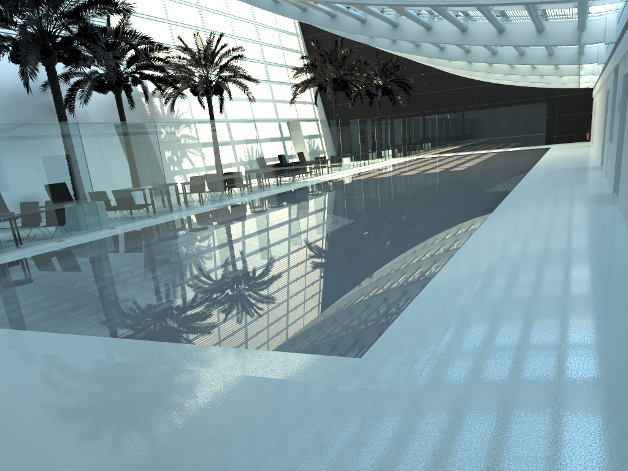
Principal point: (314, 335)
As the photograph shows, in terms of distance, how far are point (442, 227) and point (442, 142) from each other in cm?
3104

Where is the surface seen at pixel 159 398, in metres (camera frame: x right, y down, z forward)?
(-1.09, 0.45, 3.78)

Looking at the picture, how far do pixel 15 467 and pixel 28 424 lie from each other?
561 millimetres

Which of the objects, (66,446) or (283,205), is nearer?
(66,446)

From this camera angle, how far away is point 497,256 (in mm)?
6878

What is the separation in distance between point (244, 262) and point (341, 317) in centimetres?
352

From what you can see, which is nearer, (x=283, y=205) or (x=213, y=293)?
(x=213, y=293)

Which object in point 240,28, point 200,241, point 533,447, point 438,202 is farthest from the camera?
point 240,28

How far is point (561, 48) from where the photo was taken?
1852 cm

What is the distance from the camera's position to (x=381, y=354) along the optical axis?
14.0ft

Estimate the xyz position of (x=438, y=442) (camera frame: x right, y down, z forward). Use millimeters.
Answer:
(678, 584, 2906)

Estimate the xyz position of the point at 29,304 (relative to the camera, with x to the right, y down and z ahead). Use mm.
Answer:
(-3754, -403, 7062)

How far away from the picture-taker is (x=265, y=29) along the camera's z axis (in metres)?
35.3

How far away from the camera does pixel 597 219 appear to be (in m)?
8.67

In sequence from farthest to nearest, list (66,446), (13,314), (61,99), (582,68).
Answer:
(582,68) → (61,99) → (13,314) → (66,446)

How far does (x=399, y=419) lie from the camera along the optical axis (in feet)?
10.4

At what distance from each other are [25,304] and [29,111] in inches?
619

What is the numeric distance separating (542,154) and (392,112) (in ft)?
50.0

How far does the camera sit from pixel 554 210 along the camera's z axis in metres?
9.89

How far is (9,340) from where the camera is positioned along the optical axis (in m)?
5.58

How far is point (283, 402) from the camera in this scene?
3548 mm

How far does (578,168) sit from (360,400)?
17.1 meters

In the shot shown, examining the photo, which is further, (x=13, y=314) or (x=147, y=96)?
(x=147, y=96)
